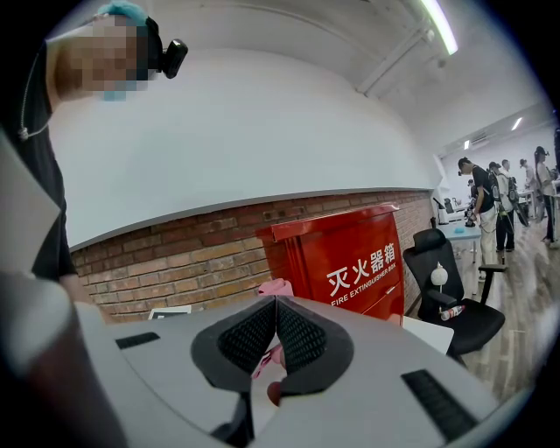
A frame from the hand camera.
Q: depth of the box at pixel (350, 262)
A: It's roughly 22.1 cm from the lens.
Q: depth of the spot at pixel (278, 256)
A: It's roughly 23.7 cm from the lens.
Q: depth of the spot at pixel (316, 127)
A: It's roughly 65.0 cm from the lens.
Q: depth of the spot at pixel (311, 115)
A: It's roughly 66.0 cm from the lens.
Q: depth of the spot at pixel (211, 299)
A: It's roughly 50.8 cm from the lens.
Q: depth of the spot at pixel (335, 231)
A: It's roughly 22.0 cm from the lens.
